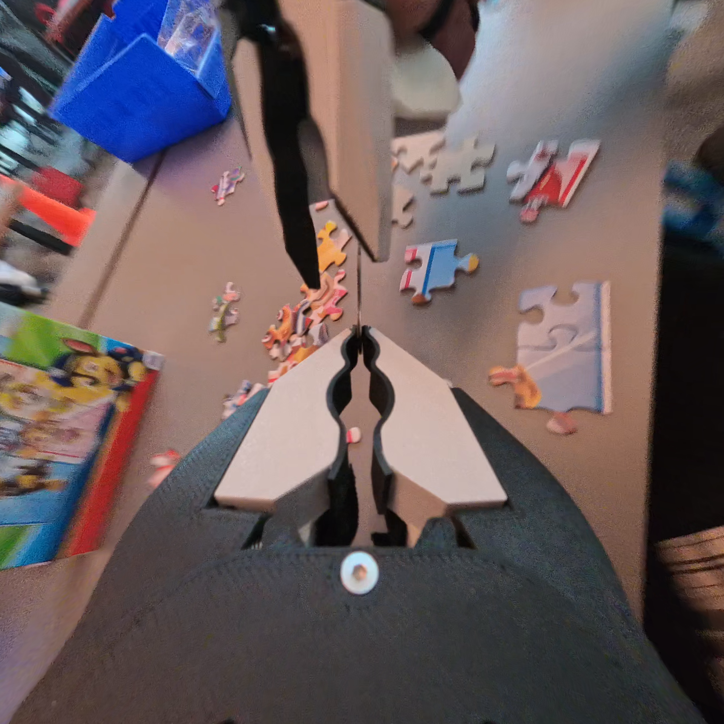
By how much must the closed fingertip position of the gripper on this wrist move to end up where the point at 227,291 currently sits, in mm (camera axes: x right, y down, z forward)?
(-130, -53, 142)

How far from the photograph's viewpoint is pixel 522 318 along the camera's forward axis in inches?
6.62

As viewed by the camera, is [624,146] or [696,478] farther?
[696,478]

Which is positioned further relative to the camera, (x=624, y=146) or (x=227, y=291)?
(x=227, y=291)

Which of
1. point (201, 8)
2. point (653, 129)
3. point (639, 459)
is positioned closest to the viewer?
point (639, 459)

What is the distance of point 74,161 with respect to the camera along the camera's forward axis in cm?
352.0

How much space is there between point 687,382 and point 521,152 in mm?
205

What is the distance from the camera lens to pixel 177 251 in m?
0.364

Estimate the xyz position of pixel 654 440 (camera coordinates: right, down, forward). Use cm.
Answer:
(21.7, 5.8, 22.5)

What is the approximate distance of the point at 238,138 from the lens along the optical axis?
1.244ft

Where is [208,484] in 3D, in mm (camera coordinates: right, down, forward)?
(-34, 27, 67)

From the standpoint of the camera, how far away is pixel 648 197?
157 millimetres

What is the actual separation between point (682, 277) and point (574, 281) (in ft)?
0.607

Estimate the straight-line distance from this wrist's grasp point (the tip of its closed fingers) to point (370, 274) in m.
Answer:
0.088

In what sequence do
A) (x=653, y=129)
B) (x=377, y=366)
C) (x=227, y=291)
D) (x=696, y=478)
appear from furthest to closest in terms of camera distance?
(x=227, y=291), (x=696, y=478), (x=653, y=129), (x=377, y=366)

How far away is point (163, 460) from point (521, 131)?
0.370 metres

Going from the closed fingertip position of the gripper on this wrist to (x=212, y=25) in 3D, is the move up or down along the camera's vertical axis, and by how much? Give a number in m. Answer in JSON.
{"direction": "up", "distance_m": 0.422}

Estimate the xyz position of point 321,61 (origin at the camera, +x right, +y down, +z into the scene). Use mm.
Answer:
(-12, -87, 88)

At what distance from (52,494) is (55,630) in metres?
0.122

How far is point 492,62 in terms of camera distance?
0.230 m

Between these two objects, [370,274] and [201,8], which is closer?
[370,274]

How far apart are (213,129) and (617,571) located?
592mm

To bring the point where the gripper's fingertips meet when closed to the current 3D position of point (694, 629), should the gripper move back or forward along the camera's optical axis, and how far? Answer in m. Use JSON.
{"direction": "forward", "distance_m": 0.040}

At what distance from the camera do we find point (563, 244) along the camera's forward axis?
0.169 metres

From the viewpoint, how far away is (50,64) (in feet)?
8.275

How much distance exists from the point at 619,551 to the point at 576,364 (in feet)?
0.263

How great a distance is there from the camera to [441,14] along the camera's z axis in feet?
0.356
